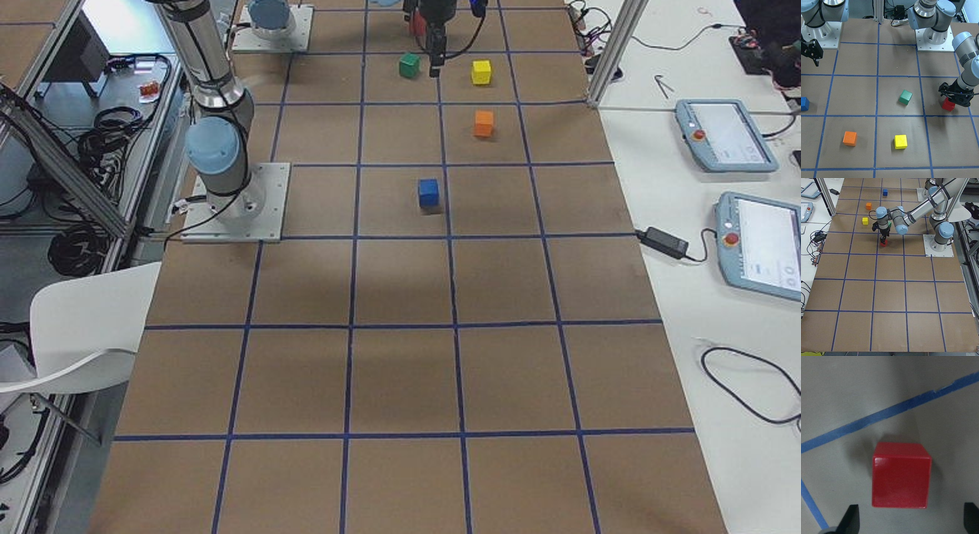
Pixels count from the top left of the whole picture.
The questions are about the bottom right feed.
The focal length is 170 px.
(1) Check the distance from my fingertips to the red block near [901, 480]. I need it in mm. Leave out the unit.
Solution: 33
